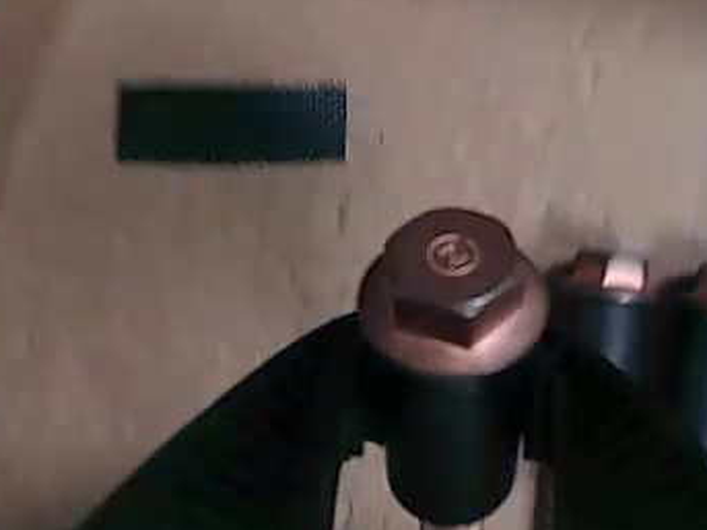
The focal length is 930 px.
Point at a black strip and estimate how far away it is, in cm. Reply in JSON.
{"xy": [172, 122], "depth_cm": 21.5}
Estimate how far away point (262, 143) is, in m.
0.215
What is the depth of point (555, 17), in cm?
22.2
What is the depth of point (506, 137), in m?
0.217
